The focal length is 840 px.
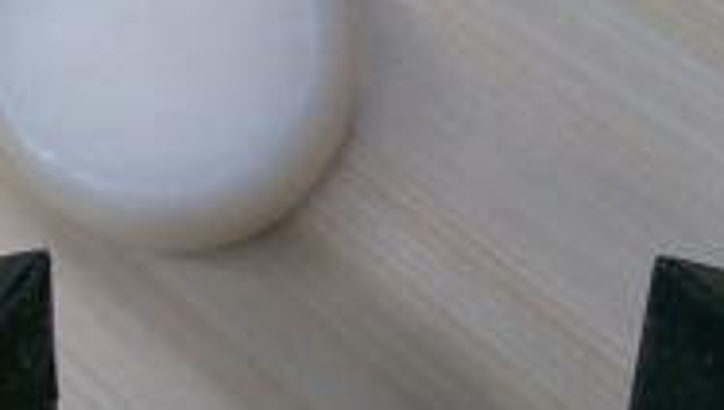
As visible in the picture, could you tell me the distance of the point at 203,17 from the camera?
13.8 cm

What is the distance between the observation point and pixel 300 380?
16.1 cm

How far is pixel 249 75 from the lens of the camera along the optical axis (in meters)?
0.137

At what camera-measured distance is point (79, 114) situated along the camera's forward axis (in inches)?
5.30

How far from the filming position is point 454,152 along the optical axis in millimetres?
172

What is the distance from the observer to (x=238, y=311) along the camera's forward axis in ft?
0.538

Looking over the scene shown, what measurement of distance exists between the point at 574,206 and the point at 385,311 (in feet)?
0.138

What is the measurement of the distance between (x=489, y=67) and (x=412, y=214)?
0.112ft

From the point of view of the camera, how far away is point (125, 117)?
13.5 cm

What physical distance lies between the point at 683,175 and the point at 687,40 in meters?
0.028

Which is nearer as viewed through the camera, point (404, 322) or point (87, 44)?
point (87, 44)

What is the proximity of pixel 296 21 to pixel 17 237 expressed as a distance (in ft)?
0.245

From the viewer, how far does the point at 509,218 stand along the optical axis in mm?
169

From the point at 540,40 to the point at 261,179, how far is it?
72 mm

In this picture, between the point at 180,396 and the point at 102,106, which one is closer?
the point at 102,106

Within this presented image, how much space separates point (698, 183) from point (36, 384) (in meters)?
0.133

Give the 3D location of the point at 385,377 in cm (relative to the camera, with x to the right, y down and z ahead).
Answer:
(0.4, 3.3, 16.2)

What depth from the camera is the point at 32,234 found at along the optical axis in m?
0.166

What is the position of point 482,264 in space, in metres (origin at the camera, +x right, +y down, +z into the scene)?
(0.023, 0.012, 0.167)

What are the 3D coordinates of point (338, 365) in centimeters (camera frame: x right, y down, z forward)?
(-0.5, 3.1, 16.2)
